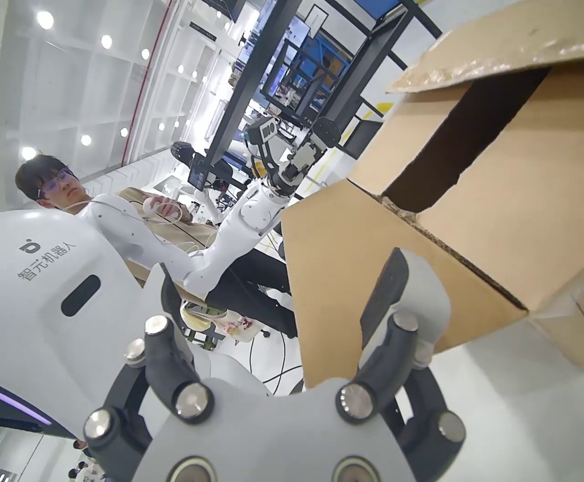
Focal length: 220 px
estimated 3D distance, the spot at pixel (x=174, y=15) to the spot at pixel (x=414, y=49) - 440.2cm.
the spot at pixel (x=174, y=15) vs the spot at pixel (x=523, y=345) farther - The spot at pixel (x=174, y=15).
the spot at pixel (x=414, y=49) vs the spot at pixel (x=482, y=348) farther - The spot at pixel (x=414, y=49).
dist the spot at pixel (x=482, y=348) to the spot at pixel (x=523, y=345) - 4.1cm.
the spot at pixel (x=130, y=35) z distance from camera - 334.0cm.
